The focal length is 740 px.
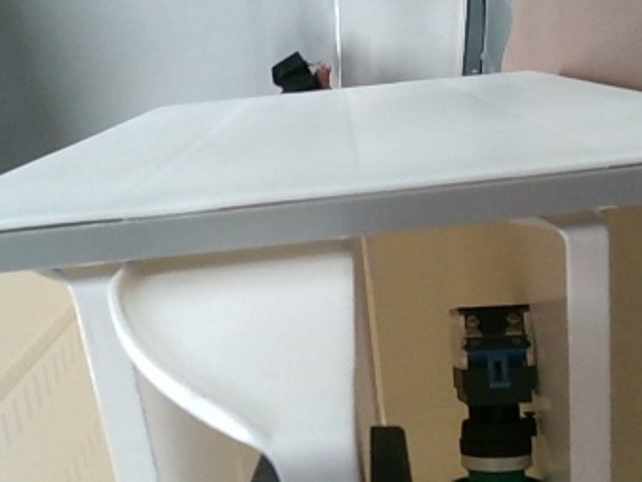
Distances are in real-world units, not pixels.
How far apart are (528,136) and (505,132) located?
0.050ft

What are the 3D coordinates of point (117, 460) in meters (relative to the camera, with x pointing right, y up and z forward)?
(-0.056, -0.061, 0.213)

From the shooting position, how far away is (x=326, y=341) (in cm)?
15.3

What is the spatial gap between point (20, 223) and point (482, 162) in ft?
0.403

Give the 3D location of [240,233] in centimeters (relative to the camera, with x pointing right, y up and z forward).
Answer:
(-2.0, 0.2, 18.8)

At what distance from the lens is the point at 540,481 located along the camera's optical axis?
0.294m

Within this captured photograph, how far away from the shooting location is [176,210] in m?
0.190

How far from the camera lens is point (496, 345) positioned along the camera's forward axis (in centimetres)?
29.5

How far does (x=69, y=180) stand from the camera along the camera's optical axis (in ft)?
0.841

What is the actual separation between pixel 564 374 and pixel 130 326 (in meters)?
0.132

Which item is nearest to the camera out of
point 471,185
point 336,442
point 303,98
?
point 336,442

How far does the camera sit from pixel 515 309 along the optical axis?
0.970 feet

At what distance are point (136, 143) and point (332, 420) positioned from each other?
231 mm

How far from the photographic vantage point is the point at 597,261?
197mm

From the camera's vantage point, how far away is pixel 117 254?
191mm

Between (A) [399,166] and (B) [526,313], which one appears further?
(B) [526,313]

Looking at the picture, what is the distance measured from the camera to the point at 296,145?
0.273 metres

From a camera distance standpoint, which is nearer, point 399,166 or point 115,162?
point 399,166

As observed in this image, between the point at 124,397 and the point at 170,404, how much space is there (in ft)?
0.042

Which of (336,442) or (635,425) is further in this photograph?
(635,425)

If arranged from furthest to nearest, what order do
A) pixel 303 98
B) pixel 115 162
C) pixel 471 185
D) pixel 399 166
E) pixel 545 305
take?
pixel 303 98 → pixel 115 162 → pixel 545 305 → pixel 399 166 → pixel 471 185

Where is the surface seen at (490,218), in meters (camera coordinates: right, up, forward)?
(0.044, 0.006, 0.186)

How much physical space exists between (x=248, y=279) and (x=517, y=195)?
0.070 metres
